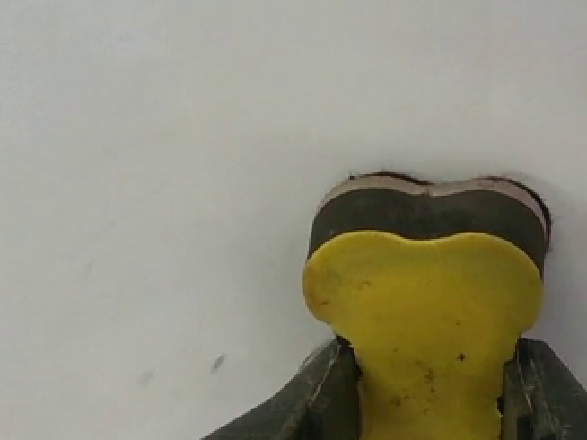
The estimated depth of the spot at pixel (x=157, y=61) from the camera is 12.8 centimeters.
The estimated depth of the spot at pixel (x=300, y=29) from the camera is 12.5 centimeters.
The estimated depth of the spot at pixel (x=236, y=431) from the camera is 10.0 centimeters.
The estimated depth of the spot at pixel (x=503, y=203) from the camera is 11.7 centimeters.
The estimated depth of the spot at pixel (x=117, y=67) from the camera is 12.8 centimeters.
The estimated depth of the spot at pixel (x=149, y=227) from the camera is 14.5 centimeters.
